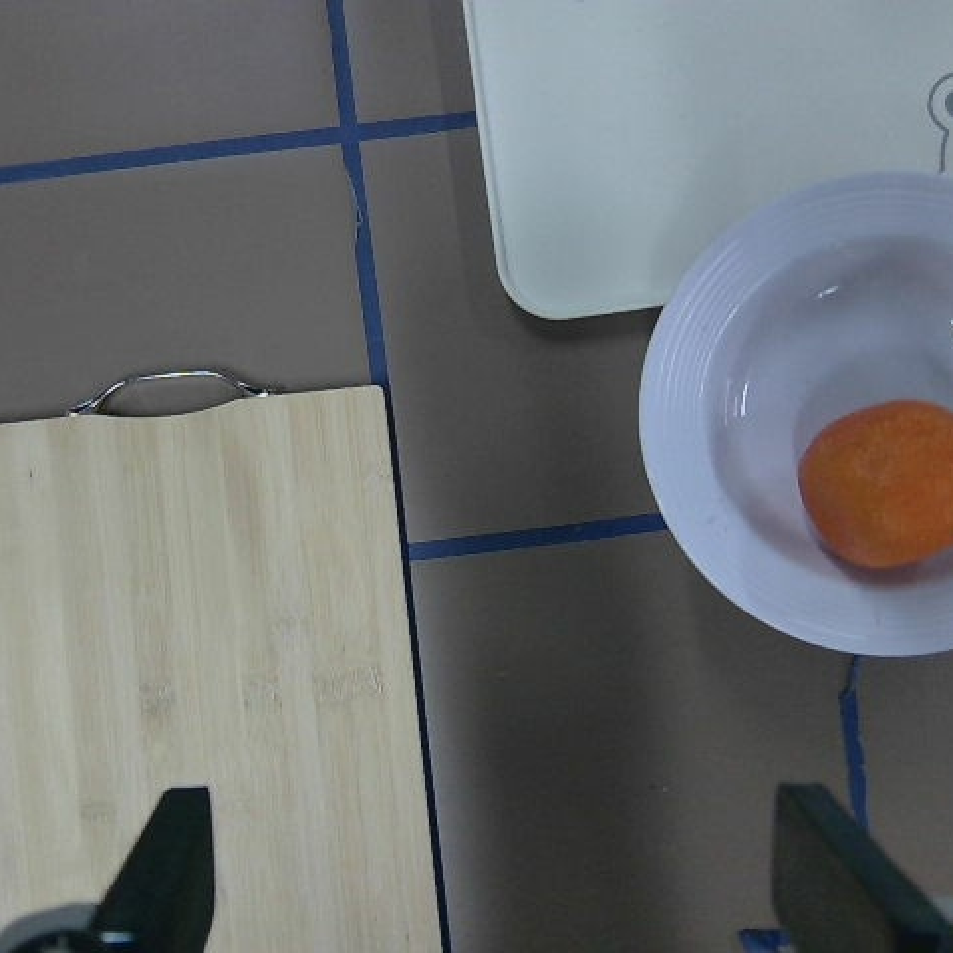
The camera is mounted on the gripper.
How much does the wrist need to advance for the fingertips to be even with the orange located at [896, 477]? Approx. 0.257m
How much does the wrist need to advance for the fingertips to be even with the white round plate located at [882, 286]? Approx. 0.320m
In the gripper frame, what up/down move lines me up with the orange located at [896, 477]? 0.030m up
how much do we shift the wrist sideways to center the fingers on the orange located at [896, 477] 0.201m right
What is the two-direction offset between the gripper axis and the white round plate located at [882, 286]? 0.221m right; 0.120m up
